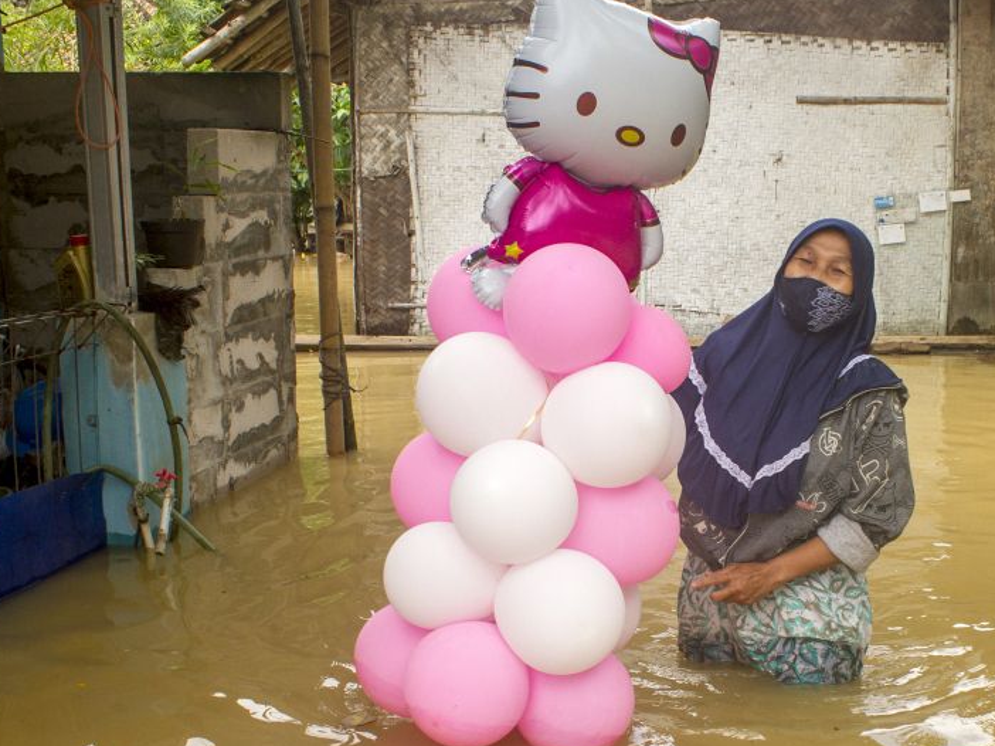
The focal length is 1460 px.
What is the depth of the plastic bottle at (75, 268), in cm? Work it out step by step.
Opposite edges: (70, 232), (76, 306)
Physical span ≈ 31.5 cm
Span in pixels = √((76 − 70)² + (306 − 232)²) = 74 px
Distance = focal length × physical span / span in pixels = 1460 × 31.5 / 74 = 621.5 cm
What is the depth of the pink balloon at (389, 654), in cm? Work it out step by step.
Opposite edges: (394, 610), (375, 705)
Physical span ≈ 26.6 cm
Span in pixels = √((394 − 375)² + (705 − 610)²) = 97 px
Distance = focal length × physical span / span in pixels = 1460 × 26.6 / 97 = 400.4 cm
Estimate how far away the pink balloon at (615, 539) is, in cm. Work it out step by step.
Opposite edges: (566, 541), (680, 541)
Physical span ≈ 30.6 cm
Span in pixels = 680 − 566 = 114 px
Distance = focal length × physical span / span in pixels = 1460 × 30.6 / 114 = 391.9 cm
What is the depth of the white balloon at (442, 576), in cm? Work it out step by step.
Opposite edges: (382, 573), (503, 573)
Physical span ≈ 32.1 cm
Span in pixels = 503 − 382 = 121 px
Distance = focal length × physical span / span in pixels = 1460 × 32.1 / 121 = 387.3 cm
